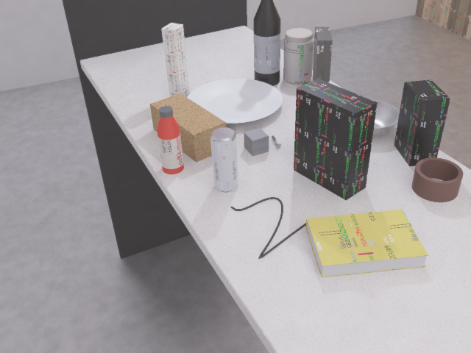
Could you estimate how far the plate at column 238, row 99 is from the camera? I need it in meters. Reply in plain English.
Answer:
1.46 metres.
Say the depth of point column 290, row 136. I need it in meters. Reply in plain English.
Answer:
I'd say 1.30 metres.
I want to know how far the jar at column 298, row 56 is from point column 330, row 42. I need it in meters. Reply in plain English.
Answer:
Around 0.15 metres, point to point.
Let me check the distance from point column 241, row 128 to the plate at column 238, row 99. I need it in meters. Reply in plain English.
Answer:
roughly 0.15 metres
Find the distance between point column 241, row 137 and the camera. I need it in meters. Reply in plain English.
Answer:
It's 1.31 metres away.
Work out how far the jar at column 298, row 56 is from the camera's viewpoint. I need it in meters. Reply in plain English.
Answer:
That's 1.48 metres.
Which is farther from the spot the photo was taken from, the box at column 333, row 137 or point column 27, row 306? Reply in plain English.
Answer:
My answer is point column 27, row 306.
Which one is less deep in the scene, point column 241, row 128 or point column 334, row 139? Reply in plain English.
Answer:
The nearer one is point column 334, row 139.
